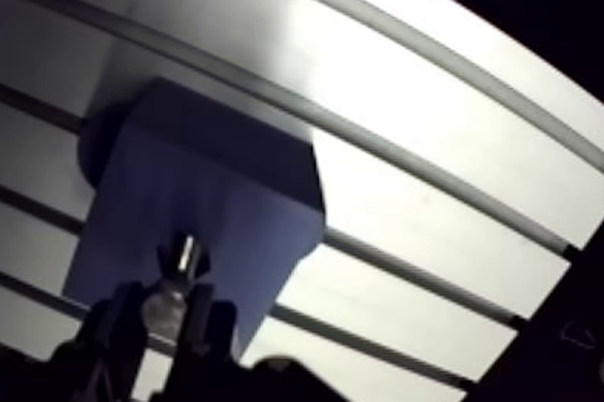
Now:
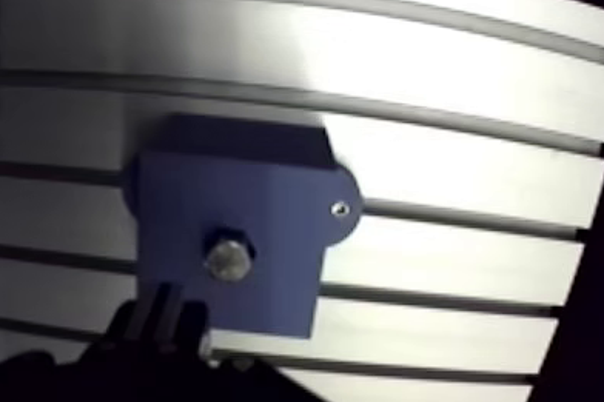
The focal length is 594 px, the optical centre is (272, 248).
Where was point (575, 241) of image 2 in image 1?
[510, 326]
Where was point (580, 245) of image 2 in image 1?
[513, 332]
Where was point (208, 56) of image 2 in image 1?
[216, 28]
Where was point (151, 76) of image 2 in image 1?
[146, 27]
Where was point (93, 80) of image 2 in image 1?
[82, 10]
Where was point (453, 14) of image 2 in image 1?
[480, 73]
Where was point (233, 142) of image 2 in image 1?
[217, 137]
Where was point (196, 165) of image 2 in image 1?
[175, 156]
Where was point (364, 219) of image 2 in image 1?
[320, 247]
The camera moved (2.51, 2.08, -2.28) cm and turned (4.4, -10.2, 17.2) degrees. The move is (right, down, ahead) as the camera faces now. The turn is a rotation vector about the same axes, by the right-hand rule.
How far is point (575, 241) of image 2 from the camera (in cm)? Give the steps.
Match in image 1: (510, 326)
Lens distortion: too large to triangulate
Depth by eye ≈ 30.4 cm
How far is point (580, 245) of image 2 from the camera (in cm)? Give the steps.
Match in image 1: (513, 332)
Lens distortion: too large to triangulate
Depth by eye ≈ 30.1 cm
